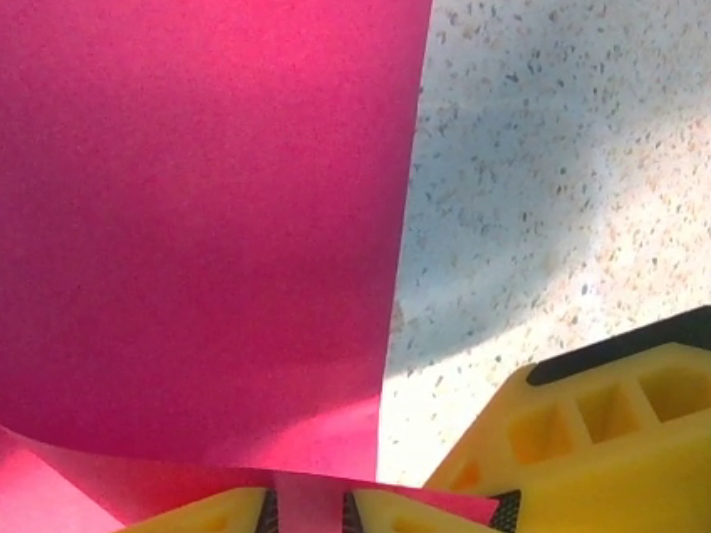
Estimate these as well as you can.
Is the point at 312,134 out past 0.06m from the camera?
Yes.

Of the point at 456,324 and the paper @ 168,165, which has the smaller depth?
The paper @ 168,165.

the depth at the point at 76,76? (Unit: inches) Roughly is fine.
4in.

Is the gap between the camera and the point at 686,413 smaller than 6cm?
No.

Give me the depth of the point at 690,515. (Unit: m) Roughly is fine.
0.11m.

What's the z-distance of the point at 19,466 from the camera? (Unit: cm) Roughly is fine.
10cm.

